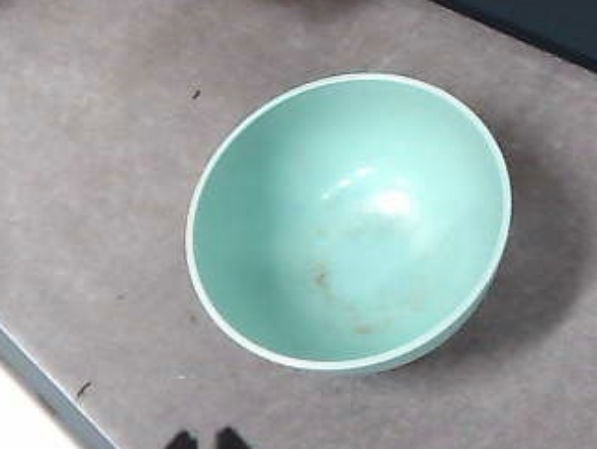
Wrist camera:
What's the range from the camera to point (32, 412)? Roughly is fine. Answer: 37 centimetres
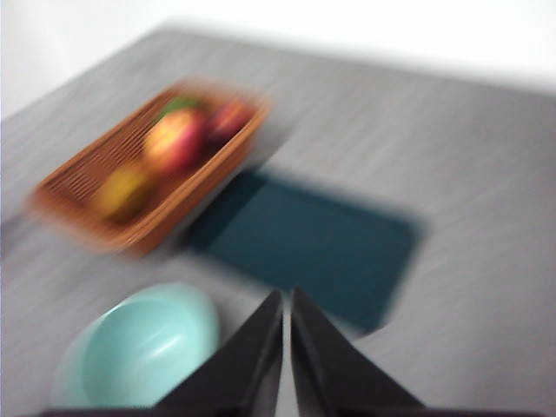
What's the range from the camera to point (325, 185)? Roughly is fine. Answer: 54 centimetres
